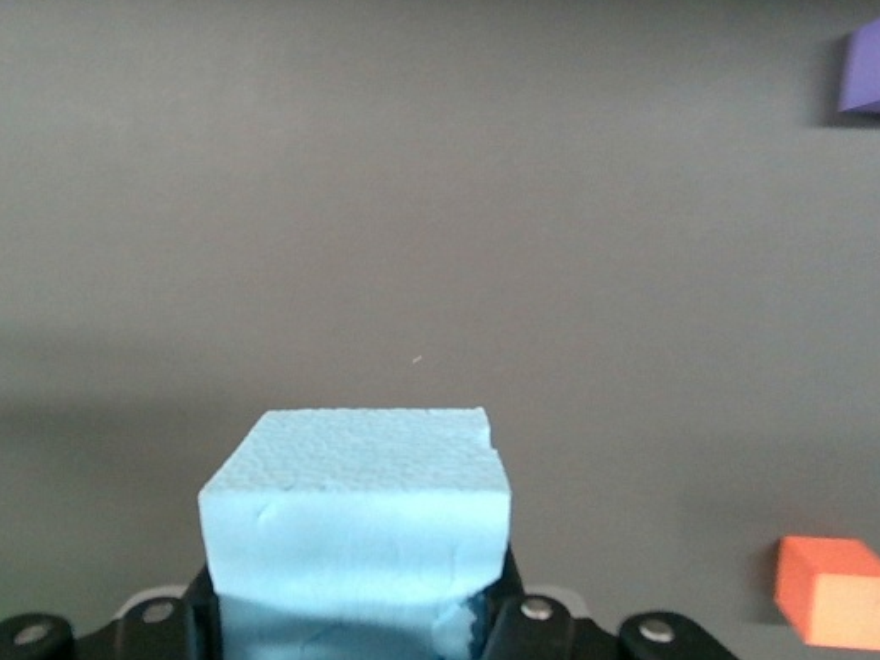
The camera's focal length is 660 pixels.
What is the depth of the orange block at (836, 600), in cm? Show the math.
True span ≈ 8.5 cm
Edge pixels: (833, 645), (842, 539)
Span in pixels = √((842 - 833)² + (645 - 539)²) = 106 px
Depth = focal length × true span / span in pixels = 660 × 8.5 / 106 = 52.9 cm
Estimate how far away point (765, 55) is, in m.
0.500
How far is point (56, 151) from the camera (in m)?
0.590
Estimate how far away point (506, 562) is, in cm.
13.5
